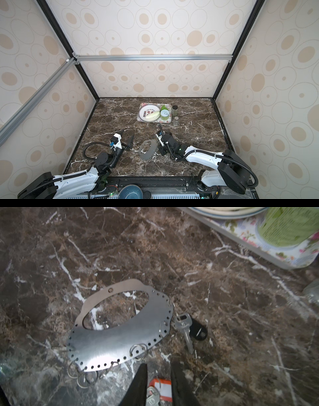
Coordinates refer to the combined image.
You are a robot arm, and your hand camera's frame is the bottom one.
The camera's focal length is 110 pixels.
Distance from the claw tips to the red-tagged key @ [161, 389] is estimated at 7.3 cm.
